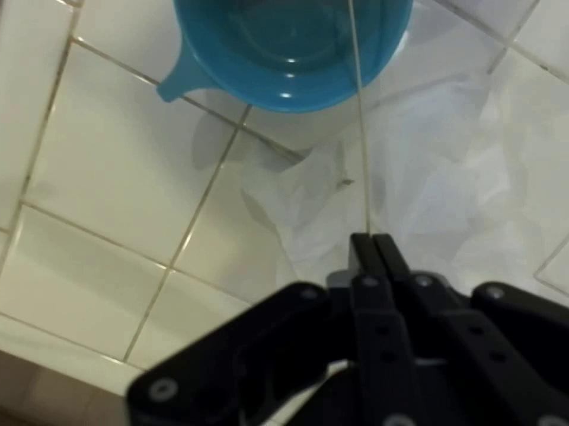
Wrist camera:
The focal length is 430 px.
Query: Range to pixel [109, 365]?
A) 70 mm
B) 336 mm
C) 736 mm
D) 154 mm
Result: B)
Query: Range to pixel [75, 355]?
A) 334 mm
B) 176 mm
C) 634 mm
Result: A)
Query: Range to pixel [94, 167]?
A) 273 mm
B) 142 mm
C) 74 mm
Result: A)
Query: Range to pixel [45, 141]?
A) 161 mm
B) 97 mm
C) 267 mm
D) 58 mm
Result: C)
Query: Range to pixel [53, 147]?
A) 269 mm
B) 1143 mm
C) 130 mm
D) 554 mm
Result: A)
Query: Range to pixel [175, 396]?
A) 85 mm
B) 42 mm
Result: A)
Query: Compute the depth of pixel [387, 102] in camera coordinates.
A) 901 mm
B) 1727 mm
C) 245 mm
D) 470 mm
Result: C)
